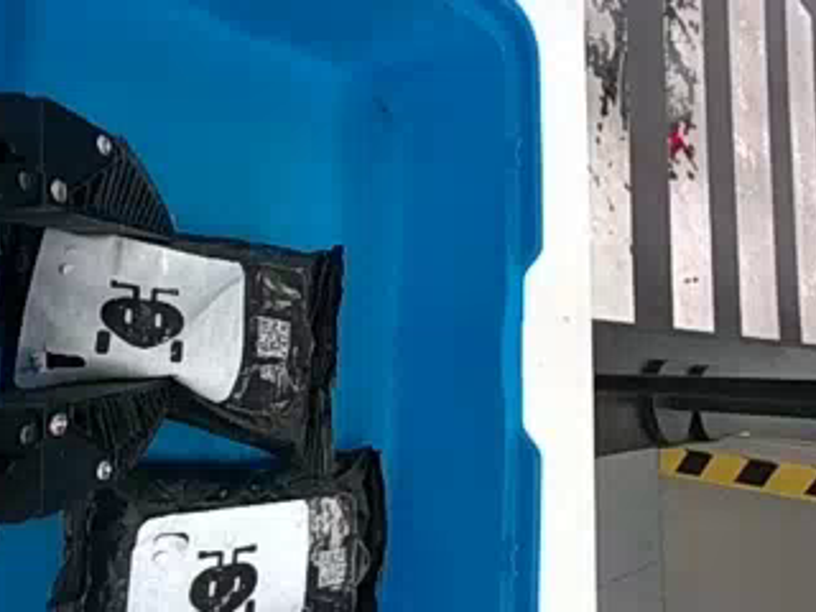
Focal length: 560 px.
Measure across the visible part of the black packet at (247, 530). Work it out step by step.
True size: about 12.7 cm
Edges: (65, 530), (386, 530)
Apparent size = 386 - 65 = 321 px
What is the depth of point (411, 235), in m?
0.285
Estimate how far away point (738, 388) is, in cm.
124.0
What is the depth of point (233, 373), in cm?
18.5
